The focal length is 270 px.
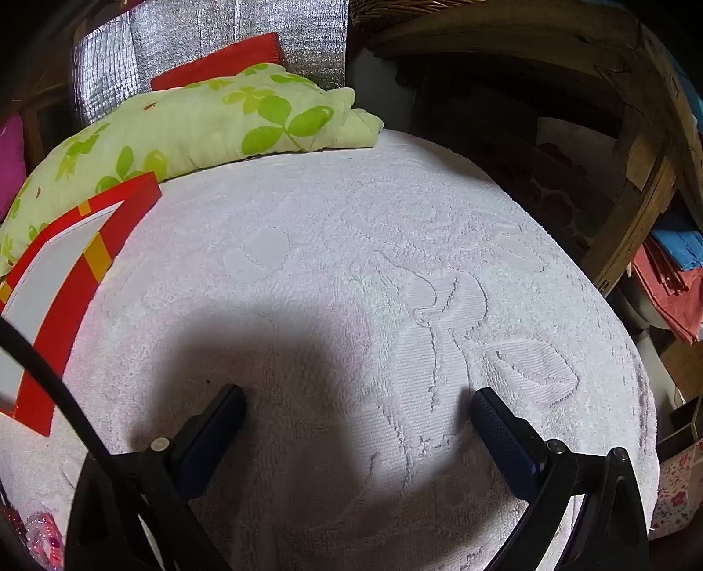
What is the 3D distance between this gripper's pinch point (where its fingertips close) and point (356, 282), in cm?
5.5

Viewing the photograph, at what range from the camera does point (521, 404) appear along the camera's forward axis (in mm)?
105

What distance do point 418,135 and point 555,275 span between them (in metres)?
0.849

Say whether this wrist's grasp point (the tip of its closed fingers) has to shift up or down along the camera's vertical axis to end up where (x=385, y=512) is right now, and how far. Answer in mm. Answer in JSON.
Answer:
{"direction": "down", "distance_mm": 37}

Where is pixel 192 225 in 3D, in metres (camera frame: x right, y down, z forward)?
(-0.133, -0.068, 0.182)

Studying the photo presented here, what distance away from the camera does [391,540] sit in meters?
0.070

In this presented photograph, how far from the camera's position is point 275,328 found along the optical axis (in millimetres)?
128

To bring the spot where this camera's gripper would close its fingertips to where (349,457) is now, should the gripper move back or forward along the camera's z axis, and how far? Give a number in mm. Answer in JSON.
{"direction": "back", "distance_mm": 39}

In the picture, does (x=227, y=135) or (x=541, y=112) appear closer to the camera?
(x=227, y=135)

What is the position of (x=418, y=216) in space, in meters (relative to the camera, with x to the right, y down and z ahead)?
(0.049, -0.073, 0.199)

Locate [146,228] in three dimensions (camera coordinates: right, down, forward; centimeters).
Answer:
(-18.9, -7.3, 18.1)

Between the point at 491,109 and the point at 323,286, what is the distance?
0.765m

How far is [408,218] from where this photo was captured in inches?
7.73

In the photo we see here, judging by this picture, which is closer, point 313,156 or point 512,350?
point 512,350

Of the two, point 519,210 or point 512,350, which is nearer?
point 512,350

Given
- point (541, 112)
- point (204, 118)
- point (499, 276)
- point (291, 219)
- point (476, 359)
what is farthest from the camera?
point (541, 112)

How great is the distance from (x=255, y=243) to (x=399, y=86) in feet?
2.804

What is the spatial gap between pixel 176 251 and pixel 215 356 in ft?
0.336

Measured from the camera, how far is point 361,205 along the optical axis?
205 mm

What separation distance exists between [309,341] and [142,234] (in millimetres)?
192

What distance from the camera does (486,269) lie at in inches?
6.49

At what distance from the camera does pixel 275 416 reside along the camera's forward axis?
10.0 centimetres

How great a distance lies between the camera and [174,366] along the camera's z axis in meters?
0.110

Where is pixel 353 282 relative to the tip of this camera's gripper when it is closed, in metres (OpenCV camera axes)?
(-0.002, -0.051, 0.020)

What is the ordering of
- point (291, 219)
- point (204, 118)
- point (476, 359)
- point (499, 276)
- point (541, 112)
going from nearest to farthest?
point (476, 359), point (499, 276), point (291, 219), point (204, 118), point (541, 112)

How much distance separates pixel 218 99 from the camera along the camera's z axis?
22.1 centimetres

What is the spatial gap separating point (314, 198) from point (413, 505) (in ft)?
0.713
